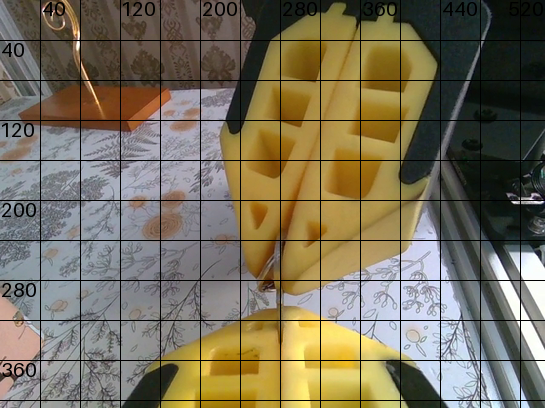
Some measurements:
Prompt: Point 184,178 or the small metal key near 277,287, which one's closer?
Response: The small metal key near 277,287

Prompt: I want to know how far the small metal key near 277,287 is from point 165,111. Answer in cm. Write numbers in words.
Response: Fifty-two centimetres

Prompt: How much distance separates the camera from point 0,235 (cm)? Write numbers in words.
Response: Thirty-four centimetres

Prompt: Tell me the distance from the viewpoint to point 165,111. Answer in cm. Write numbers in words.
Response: Fifty-three centimetres

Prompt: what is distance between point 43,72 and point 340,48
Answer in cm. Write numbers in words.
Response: Eighty-one centimetres

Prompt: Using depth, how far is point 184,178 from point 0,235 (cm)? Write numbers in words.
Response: Nineteen centimetres

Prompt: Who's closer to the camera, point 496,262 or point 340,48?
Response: Point 340,48

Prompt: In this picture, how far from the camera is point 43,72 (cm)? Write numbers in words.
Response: Sixty-eight centimetres

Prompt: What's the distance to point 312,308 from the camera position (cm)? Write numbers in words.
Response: Twenty-four centimetres

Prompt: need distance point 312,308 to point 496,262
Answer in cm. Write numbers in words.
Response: Fifteen centimetres

